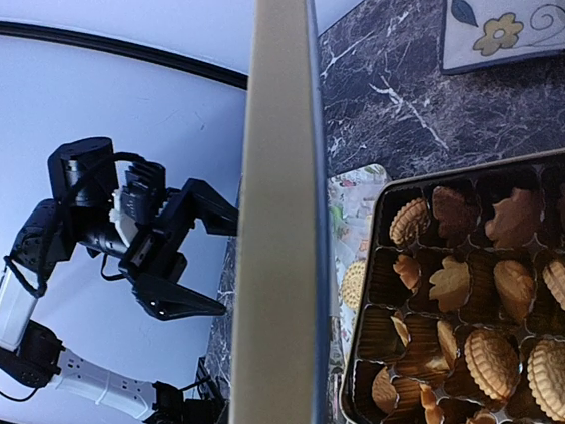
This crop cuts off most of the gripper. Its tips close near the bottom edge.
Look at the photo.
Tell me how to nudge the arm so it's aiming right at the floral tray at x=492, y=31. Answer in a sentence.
7.5 in right and 6.1 in up should do it.
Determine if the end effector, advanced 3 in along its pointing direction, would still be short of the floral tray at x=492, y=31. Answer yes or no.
Yes
